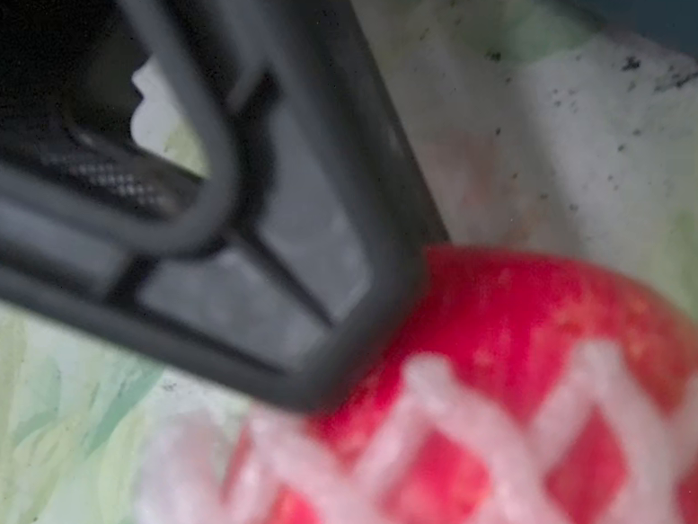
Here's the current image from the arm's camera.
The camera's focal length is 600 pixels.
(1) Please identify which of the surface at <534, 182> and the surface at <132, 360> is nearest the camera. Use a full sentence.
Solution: Of the surface at <132, 360> and the surface at <534, 182>, the one nearer the lens is the surface at <534, 182>.
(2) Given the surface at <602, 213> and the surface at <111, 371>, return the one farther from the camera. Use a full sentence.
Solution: For the surface at <602, 213> versus the surface at <111, 371>, the deeper object is the surface at <111, 371>.
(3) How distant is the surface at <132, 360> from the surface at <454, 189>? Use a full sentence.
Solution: The estimated distance from the surface at <132, 360> to the surface at <454, 189> is 8.6cm.
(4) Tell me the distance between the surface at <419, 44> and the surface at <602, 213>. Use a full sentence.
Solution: distance from the surface at <419, 44> to the surface at <602, 213> is roughly 6.3cm
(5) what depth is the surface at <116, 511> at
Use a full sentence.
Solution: From the viewpoint of this photo, the surface at <116, 511> is 14.1cm away.
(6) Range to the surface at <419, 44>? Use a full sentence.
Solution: The surface at <419, 44> lies at roughly 15.6cm from the camera.
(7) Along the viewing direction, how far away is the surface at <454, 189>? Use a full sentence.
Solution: The surface at <454, 189> appears at a camera distance of 13.4cm.
